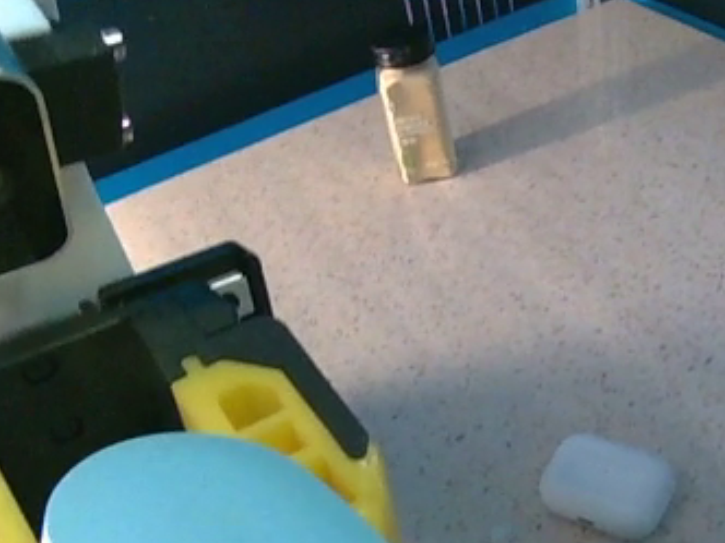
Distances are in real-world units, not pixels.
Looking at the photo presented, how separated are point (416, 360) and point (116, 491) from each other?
38.4cm

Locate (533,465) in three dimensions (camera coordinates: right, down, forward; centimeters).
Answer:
(8.6, 9.8, 41.9)

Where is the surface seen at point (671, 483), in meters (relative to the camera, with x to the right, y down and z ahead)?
(0.141, 0.097, 0.372)

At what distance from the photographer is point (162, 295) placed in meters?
0.185

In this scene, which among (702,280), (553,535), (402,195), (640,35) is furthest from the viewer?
(640,35)

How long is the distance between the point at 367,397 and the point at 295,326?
0.088 metres

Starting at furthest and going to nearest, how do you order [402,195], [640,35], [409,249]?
[640,35] > [402,195] > [409,249]

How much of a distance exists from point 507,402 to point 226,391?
31.5 centimetres

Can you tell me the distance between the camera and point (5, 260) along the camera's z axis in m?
0.155

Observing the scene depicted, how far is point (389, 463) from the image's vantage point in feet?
1.458

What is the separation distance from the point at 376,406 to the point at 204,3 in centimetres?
43.2

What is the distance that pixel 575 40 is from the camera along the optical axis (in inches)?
30.75

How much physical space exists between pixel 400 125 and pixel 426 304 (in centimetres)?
14.7

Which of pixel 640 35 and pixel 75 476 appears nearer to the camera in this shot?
pixel 75 476

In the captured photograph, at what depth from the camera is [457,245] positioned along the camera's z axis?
579mm

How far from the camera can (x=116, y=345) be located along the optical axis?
178 mm

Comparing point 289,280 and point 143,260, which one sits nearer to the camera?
point 289,280

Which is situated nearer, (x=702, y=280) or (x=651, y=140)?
(x=702, y=280)

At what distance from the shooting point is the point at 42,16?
162 mm

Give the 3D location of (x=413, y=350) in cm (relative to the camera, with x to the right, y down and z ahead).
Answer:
(3.1, 4.7, 50.9)

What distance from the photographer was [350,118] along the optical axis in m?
0.756

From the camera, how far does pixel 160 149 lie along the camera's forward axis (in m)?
0.807

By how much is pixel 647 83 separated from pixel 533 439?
38.4 centimetres
